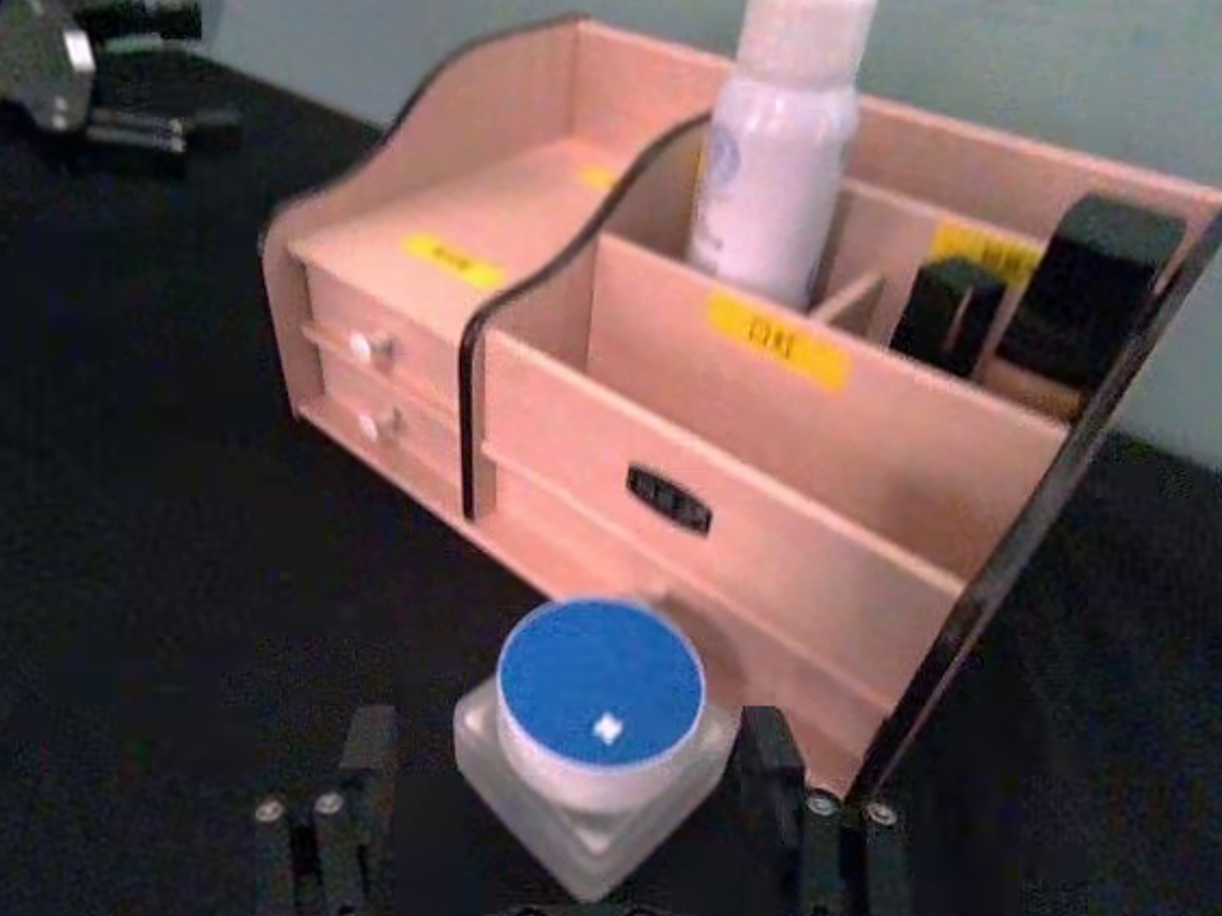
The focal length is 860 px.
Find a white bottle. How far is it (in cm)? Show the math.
Position in the image: (783, 128)
Endpoints: (715, 108), (850, 141)
Span in the image = sqrt((850 - 715)^2 + (141 - 108)^2) = 139 px
True span ≈ 4.1 cm
Distance from the camera = focal length * true span / span in the image = 860 * 4.1 / 139 = 25.4 cm
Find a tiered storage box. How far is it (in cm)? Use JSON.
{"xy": [555, 486], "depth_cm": 28.8}
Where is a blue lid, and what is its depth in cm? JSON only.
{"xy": [599, 681], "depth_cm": 21.8}
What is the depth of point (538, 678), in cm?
21.8
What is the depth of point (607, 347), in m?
0.32
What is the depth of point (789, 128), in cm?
25.0
